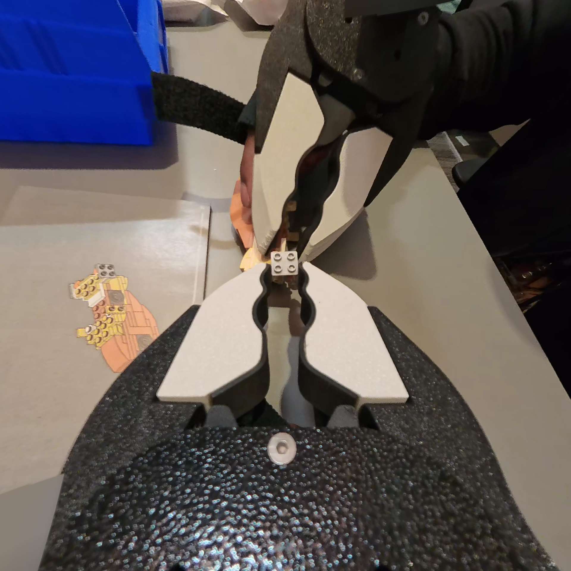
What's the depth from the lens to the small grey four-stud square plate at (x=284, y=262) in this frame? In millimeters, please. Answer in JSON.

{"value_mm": 142}

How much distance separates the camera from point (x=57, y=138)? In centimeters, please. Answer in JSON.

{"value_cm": 18.8}

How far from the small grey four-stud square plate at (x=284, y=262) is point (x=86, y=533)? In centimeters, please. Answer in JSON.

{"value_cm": 12.1}

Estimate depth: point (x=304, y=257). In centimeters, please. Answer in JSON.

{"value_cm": 15.2}

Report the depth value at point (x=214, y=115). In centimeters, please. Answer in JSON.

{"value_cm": 14.4}

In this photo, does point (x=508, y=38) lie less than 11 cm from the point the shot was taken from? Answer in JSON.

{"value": false}

